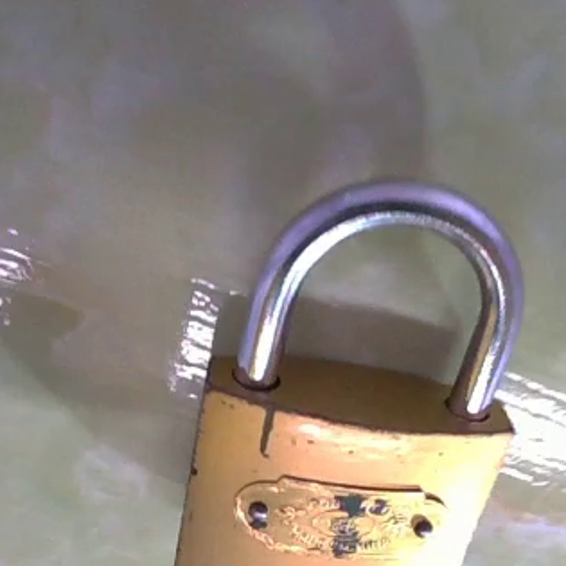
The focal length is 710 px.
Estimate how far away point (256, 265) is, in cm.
10.5
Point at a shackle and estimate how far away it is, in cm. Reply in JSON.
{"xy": [358, 209], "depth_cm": 9.3}
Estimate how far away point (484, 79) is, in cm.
9.4
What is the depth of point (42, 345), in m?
0.109
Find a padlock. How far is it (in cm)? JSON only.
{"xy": [342, 478], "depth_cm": 10.3}
